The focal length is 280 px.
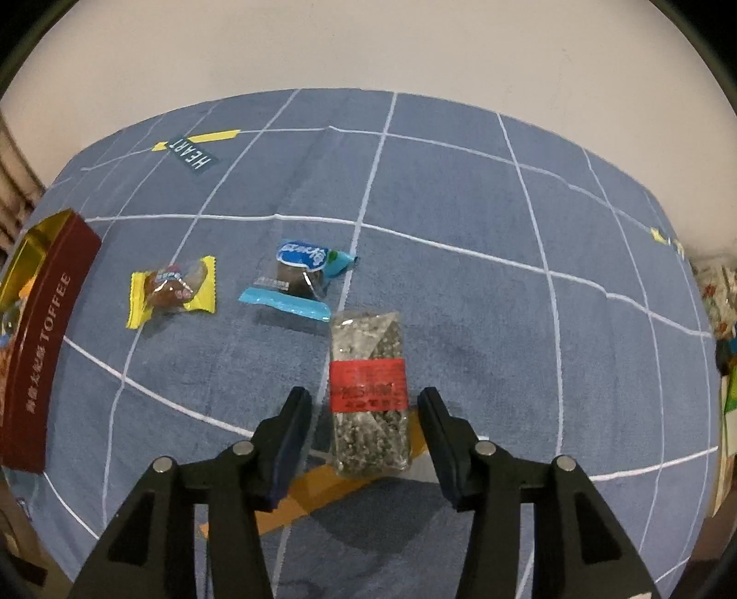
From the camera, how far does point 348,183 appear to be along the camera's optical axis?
187 mm

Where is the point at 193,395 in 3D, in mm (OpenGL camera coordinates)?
(-88, -40, -125)

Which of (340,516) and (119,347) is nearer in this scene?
(340,516)

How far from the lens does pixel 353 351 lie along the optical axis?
0.100 m

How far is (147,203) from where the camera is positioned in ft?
0.631

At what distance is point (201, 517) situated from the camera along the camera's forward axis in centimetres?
9.8

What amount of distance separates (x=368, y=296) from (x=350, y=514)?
0.358 ft

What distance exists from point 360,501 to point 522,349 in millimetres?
112

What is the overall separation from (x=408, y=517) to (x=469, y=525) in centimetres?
3.1

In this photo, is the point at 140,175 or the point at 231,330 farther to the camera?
the point at 140,175

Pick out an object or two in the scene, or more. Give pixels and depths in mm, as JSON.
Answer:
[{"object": "teal candy", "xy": [300, 279], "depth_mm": 128}, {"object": "yellow candy", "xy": [173, 290], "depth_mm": 132}, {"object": "red label", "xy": [369, 392], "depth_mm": 95}, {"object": "HEART label", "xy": [194, 155], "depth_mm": 220}]

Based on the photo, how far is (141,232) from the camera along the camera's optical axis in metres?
0.177

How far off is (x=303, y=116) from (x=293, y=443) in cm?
29.8

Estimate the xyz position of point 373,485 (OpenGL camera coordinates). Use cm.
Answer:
(0.5, -7.4, -11.0)

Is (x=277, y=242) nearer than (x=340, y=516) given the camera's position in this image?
No

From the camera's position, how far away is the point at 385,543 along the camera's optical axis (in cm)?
9.8

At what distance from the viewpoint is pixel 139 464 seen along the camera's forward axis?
106 mm

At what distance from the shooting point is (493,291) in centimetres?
15.0
